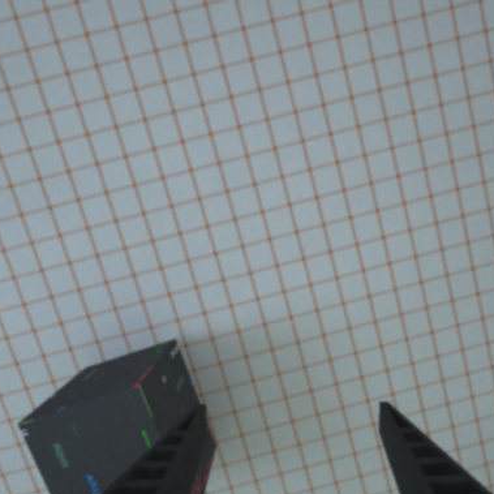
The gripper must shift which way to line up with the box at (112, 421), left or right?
Left

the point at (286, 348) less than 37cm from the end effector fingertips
Yes

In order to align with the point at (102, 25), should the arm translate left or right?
Left

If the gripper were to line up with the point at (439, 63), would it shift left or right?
Right

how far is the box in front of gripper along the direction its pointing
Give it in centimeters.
About 11.4cm

